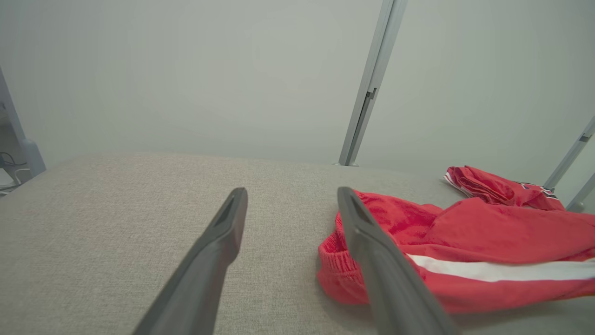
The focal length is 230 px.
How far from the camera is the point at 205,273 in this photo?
6.4cm

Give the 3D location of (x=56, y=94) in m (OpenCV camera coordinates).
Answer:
(-0.655, -0.189, 0.591)

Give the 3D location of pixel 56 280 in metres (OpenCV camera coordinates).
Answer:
(-0.207, 0.100, 0.185)

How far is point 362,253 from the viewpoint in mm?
78

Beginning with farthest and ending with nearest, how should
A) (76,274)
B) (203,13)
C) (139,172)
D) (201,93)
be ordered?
(201,93) → (203,13) → (139,172) → (76,274)

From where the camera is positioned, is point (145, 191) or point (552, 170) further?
point (552, 170)

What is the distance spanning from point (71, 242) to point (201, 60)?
20.79 inches

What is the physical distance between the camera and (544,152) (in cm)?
88.5

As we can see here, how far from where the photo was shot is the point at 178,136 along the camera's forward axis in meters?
0.699

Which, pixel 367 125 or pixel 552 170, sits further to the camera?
pixel 552 170

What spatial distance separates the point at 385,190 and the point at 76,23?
805mm

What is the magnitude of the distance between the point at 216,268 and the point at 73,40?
0.790 metres

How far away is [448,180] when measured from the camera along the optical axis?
19.04 inches

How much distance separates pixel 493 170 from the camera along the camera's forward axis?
91.3 cm

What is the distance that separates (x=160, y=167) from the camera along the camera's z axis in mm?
375

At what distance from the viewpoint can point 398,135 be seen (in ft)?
2.672

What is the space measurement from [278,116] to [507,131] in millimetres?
857

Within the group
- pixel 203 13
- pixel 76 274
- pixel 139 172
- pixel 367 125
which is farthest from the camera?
pixel 367 125

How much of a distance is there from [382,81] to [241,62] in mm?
431

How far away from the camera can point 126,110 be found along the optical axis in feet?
2.107

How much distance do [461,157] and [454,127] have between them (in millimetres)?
139

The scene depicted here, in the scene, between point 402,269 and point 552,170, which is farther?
point 552,170

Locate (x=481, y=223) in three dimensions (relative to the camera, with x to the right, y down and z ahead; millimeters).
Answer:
(205, 66, 249)
